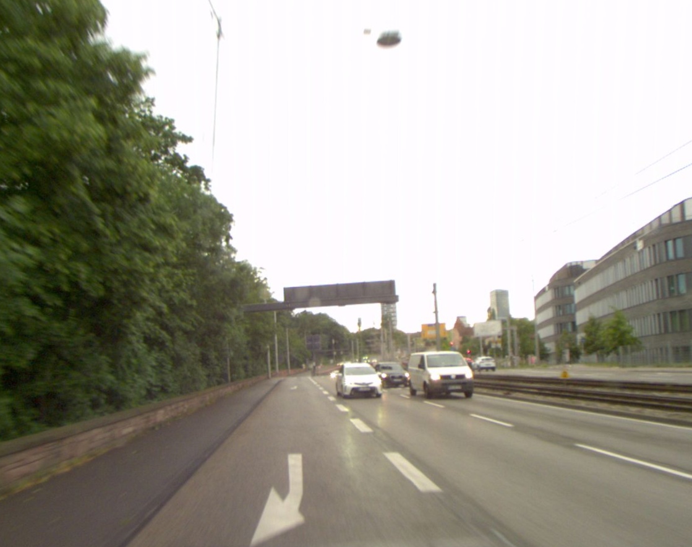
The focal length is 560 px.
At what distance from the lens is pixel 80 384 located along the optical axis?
1073 cm

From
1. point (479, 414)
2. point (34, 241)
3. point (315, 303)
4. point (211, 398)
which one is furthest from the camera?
point (315, 303)

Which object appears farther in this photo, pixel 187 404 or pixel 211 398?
pixel 211 398

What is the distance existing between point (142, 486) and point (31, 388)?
4.51 m

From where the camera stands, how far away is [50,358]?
10.2 meters

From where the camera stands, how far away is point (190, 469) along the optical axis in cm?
853

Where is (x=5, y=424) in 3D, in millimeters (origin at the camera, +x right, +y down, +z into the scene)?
(-6014, 2600, 9065)

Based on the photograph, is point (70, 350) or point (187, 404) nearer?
point (70, 350)

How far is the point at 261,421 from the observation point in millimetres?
16275

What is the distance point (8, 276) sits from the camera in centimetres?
788

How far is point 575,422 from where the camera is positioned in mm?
14000

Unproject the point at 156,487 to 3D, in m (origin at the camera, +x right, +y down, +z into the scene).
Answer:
(-2.61, 2.89, 7.09)

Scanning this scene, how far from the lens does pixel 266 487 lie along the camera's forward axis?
7411mm

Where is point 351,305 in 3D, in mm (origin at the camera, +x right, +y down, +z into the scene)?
(114, 2306, 37945)

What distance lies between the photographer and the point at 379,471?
333 inches

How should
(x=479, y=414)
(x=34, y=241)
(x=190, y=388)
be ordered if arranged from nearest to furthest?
(x=34, y=241) → (x=479, y=414) → (x=190, y=388)

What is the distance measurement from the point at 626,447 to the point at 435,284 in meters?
38.7

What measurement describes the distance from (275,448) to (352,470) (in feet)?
9.50

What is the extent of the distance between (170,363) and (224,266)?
8685 mm

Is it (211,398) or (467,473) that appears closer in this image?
(467,473)

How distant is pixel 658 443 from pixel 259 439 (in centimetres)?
795

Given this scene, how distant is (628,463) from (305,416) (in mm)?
10345

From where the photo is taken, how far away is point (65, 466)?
7.89 metres
